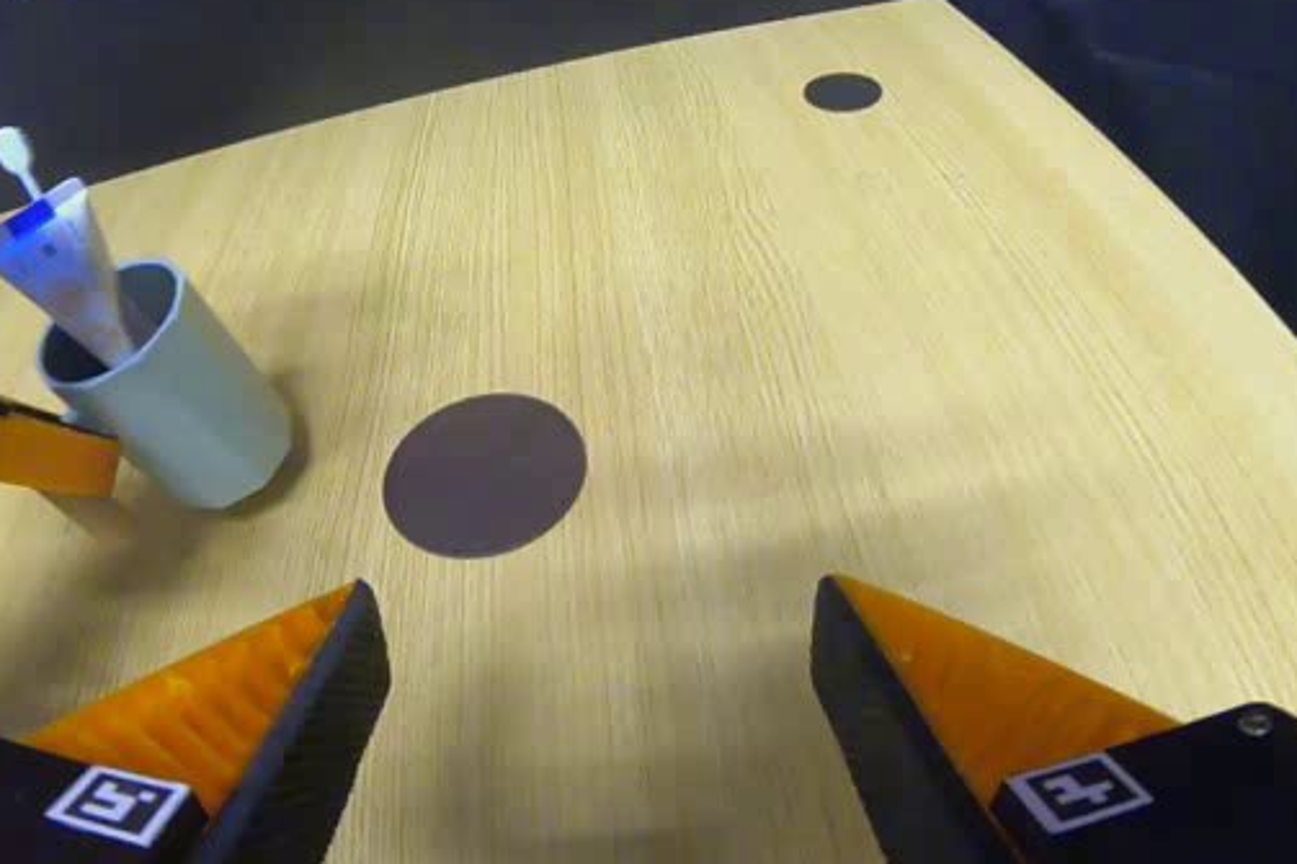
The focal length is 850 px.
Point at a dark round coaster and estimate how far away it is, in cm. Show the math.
Location: (483, 475)
Opposite edges: (390, 522), (580, 428)
Span in pixels = sqrt((580 - 390)^2 + (522 - 428)^2) = 212 px
Physical span ≈ 9.2 cm
Depth = focal length * physical span / span in pixels = 850 * 9.2 / 212 = 36.9 cm
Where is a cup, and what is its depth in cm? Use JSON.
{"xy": [192, 406], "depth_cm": 30.7}
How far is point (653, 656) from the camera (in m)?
0.27
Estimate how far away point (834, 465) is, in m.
0.31
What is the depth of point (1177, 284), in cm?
32.1
